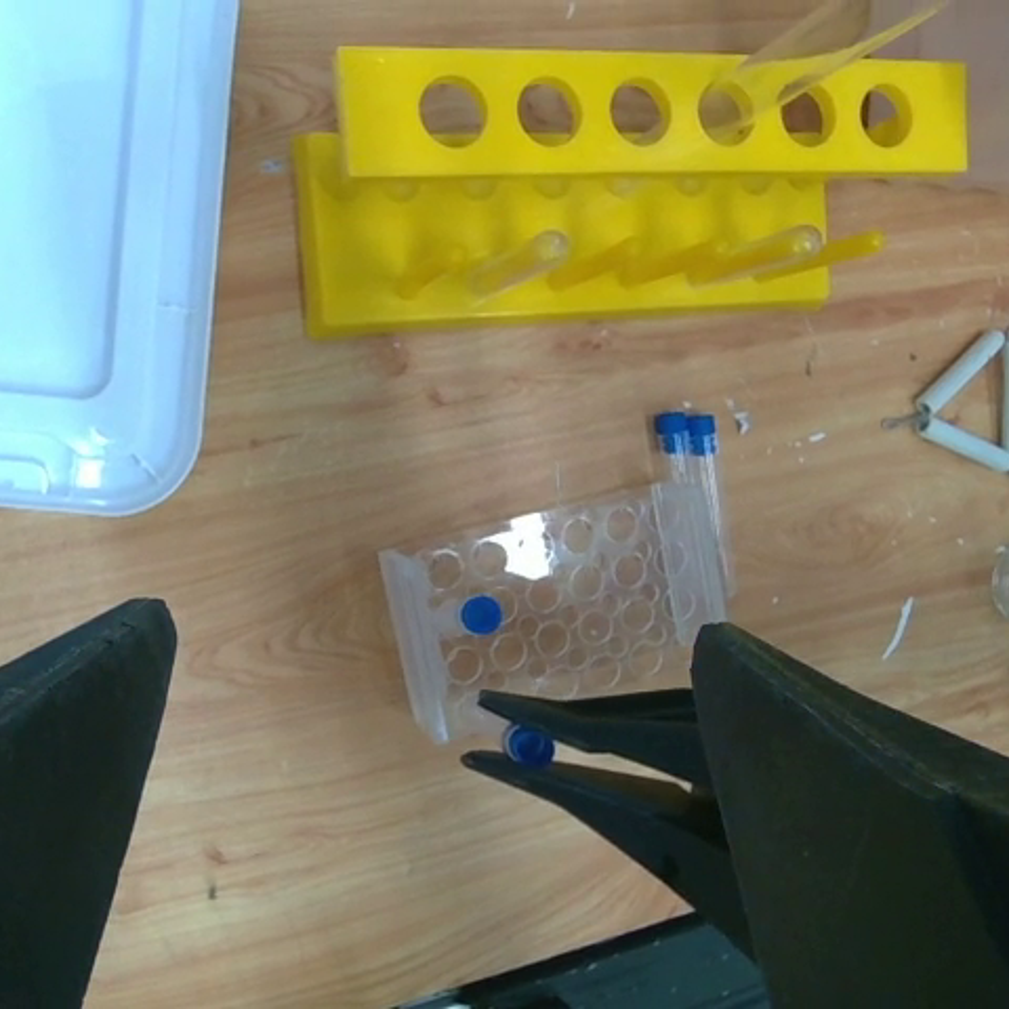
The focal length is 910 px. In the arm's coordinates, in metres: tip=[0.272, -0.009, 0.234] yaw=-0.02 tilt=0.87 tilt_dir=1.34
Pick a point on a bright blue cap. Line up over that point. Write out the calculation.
Bright blue cap: pixel (480, 610)
Where the gripper would land: (296, 542)
Error right in the image ≈ 0.052 m
Error up in the image ≈ -0.017 m
Image right, in the arm's axes = (cos(yaw), sin(yaw)) = (cos(-0.02), sin(-0.02)) = (1.000, -0.020)
Image up, in the arm's axes = (-sin(yaw), cos(yaw)) = (0.020, 1.000)
Move = error right · image right + error up · image up = 0.052 · (1.000, -0.020) + (-0.017) · (0.020, 1.000) = (0.052, -0.018) m
Goal = tip + move = (0.272, -0.009) + (0.052, -0.018) = (0.324, -0.027) m
Length of the move = √(0.052² + (-0.018)²) = 0.055 m
Lined up to begin with (within 0.02 m)? 0.055 ≥ 0.02, so no
